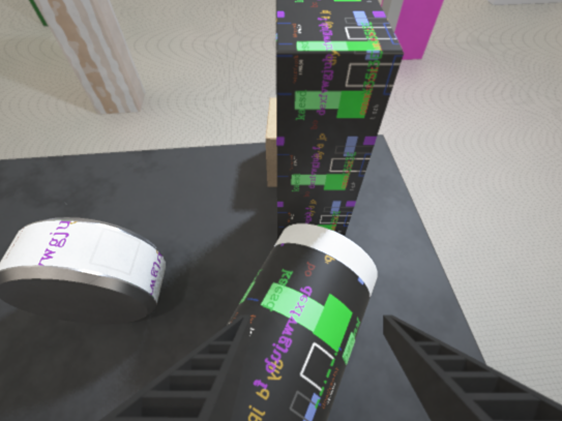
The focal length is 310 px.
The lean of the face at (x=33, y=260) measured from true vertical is 85 degrees.
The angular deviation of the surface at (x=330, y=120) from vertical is 0 degrees.
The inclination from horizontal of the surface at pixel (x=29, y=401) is 0 degrees.
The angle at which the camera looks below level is 55 degrees.
